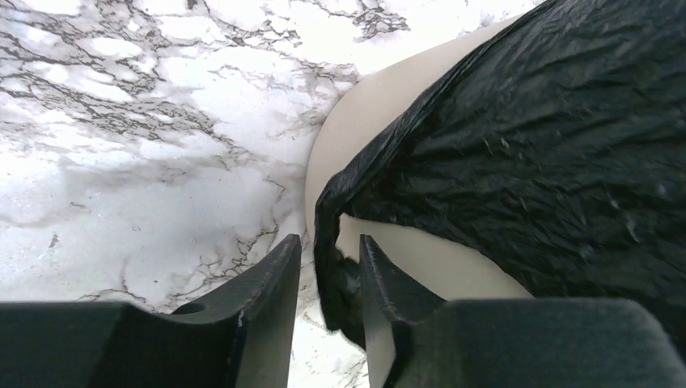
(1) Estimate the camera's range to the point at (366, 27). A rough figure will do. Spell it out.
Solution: twenty-eight centimetres
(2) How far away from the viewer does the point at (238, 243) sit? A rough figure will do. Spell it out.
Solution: twenty-three centimetres
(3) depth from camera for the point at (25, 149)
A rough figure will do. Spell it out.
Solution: sixteen centimetres
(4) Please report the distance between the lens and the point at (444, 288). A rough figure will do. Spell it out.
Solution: fourteen centimetres
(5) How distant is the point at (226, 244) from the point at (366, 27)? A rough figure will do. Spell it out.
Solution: twenty centimetres
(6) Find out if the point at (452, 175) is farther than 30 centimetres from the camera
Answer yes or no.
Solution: no
